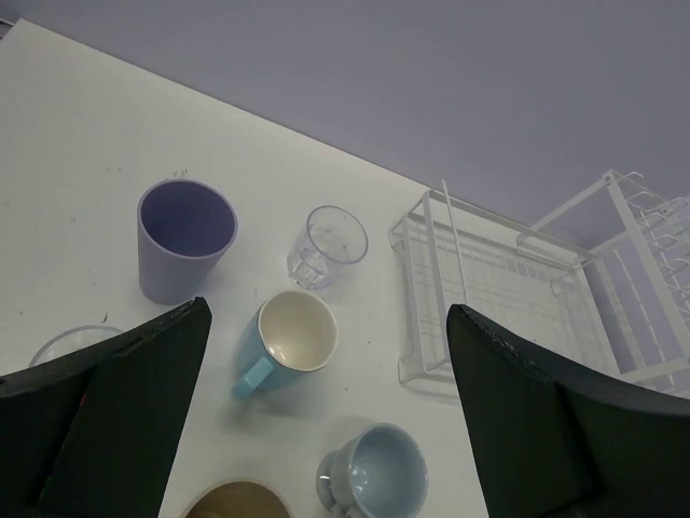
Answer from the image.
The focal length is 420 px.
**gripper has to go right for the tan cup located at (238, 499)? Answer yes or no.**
No.

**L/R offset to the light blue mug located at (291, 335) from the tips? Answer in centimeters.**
Left: 5.0 cm.

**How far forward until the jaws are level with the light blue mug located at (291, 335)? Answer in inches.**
5.5 in.

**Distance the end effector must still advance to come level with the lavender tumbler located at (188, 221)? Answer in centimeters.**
22.7 cm.

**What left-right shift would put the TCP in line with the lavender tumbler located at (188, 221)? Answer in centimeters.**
Left: 15.9 cm.

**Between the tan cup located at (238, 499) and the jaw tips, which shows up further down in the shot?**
The tan cup located at (238, 499).

